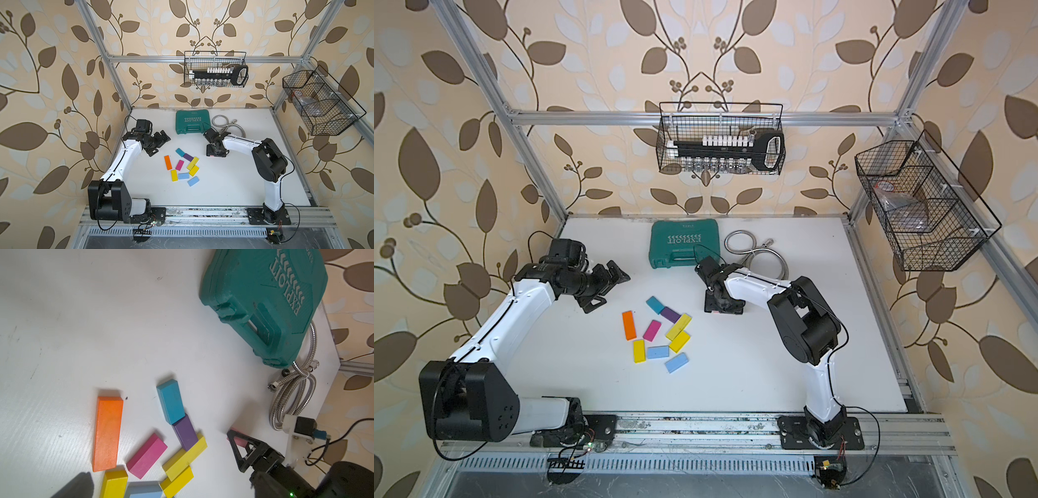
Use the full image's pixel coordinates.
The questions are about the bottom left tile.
**how far r the fingers from the blocks located at (106,432)
Report lengths in cm. Reply in plain English.**
The straight-line distance between the gripper tips and the blocks located at (106,432) is 13.7 centimeters.

